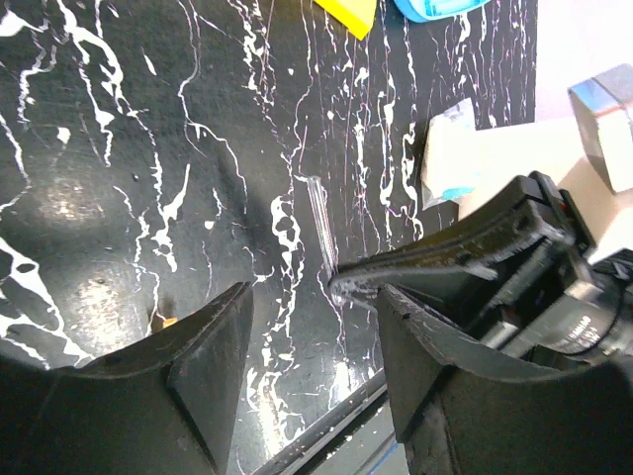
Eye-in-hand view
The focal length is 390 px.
1. depth of the point at x=127, y=289 relative to the point at x=14, y=149, how much more
Options: 3.5 inches | 1.6 inches | 0.7 inches | 7.7 inches
1.6 inches
2. So how far is the point at x=127, y=289 from the point at x=304, y=193?
Options: 3.1 inches | 0.9 inches | 1.7 inches | 5.6 inches
5.6 inches
3. i need the depth for the point at x=202, y=112
Options: 2.4 inches | 9.2 inches | 1.2 inches | 4.7 inches
9.2 inches
4. Depth of the point at x=450, y=48 from the viewer?
Options: 9.1 inches | 16.9 inches
16.9 inches
